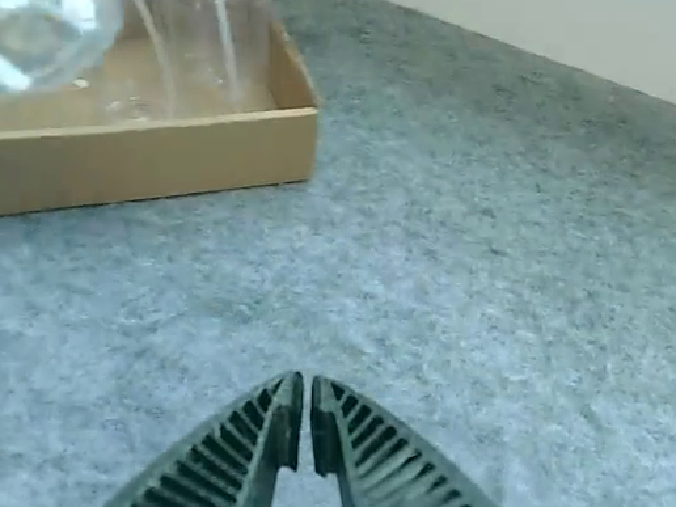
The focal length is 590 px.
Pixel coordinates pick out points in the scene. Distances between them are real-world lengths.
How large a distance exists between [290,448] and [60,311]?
15.3cm

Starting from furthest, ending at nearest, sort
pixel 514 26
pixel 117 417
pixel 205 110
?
pixel 514 26 > pixel 205 110 > pixel 117 417

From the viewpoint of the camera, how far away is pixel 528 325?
25.2 cm

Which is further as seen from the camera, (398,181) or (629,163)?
(629,163)

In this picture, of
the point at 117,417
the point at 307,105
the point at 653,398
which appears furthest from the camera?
the point at 307,105

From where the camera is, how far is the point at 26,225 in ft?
0.855

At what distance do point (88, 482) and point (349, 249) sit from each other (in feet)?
0.463

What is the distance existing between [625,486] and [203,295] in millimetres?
175

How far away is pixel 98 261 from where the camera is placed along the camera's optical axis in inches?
9.89

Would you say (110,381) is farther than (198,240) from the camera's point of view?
No

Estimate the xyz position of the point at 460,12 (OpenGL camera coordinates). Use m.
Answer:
(0.090, 0.176, -0.438)

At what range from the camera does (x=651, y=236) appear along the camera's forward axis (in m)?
0.300

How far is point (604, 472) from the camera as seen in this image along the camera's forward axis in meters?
0.209

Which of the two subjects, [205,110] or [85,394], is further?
[205,110]

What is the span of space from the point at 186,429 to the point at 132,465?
0.020m

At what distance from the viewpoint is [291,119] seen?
267 mm

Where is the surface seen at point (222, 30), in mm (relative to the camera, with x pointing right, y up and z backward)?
(-48, 92, -250)

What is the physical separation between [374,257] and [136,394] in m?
0.117

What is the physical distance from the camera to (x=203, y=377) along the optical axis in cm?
21.9

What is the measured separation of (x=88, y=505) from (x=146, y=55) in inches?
10.59

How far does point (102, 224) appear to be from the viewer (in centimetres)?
26.6

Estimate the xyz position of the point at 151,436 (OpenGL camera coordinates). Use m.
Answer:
(-0.064, -0.063, -0.201)

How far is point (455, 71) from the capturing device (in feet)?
1.297
